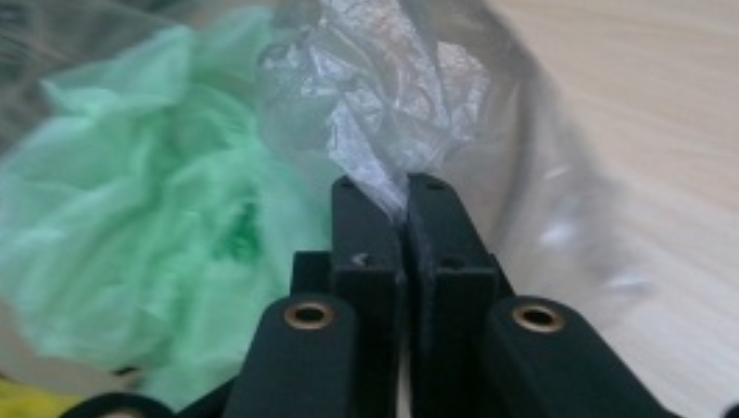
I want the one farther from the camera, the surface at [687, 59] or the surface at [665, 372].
the surface at [687, 59]

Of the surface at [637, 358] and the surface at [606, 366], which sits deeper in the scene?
the surface at [637, 358]

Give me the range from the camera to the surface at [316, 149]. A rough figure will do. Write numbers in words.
thirteen centimetres

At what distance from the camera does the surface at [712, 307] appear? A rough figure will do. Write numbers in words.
twenty-seven centimetres

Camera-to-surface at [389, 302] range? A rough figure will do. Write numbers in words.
eight centimetres

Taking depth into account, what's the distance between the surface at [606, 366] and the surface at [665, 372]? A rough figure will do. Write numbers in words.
twenty-two centimetres

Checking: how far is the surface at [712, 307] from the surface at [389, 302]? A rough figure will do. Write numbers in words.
twenty-four centimetres

